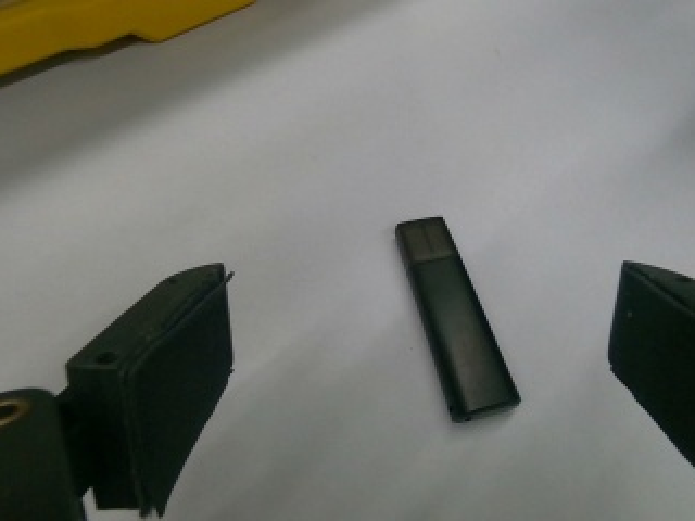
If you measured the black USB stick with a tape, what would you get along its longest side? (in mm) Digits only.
60
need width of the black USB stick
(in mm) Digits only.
17
